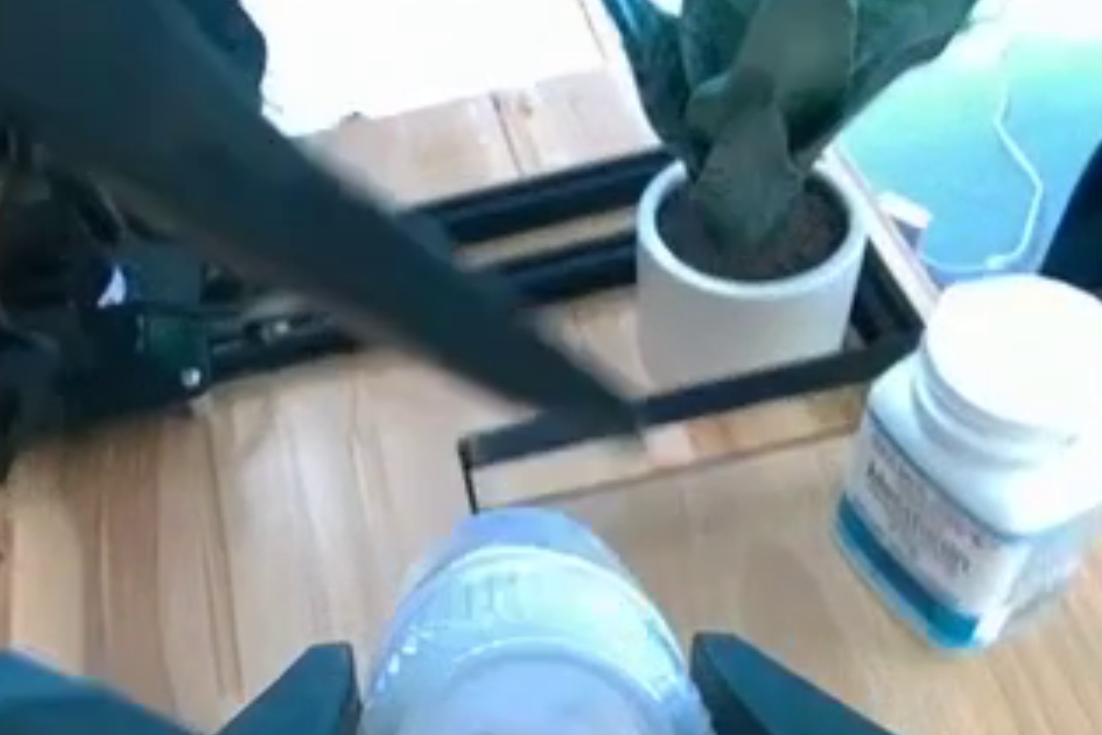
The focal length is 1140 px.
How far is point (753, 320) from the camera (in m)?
0.465
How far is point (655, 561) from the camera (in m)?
0.298
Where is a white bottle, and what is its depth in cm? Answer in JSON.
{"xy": [991, 463], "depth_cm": 22.8}
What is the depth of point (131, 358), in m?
0.543
